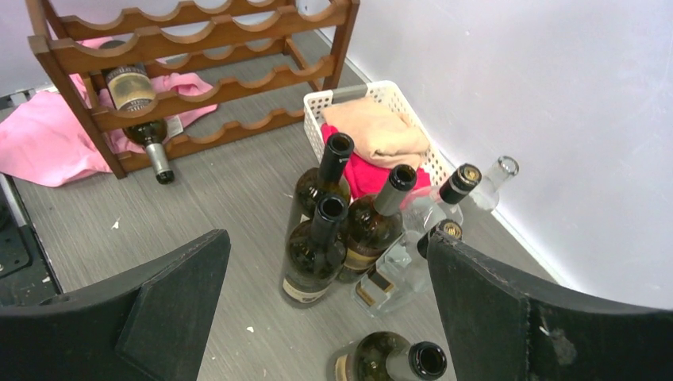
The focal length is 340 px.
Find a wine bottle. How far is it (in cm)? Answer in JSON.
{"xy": [314, 248], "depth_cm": 37.9}
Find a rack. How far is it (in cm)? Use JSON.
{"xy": [66, 59], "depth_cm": 39.6}
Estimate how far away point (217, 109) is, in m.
0.712
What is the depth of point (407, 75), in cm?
75.8
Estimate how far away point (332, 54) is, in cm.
62.3
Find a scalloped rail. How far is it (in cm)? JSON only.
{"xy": [183, 146], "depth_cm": 62.1}
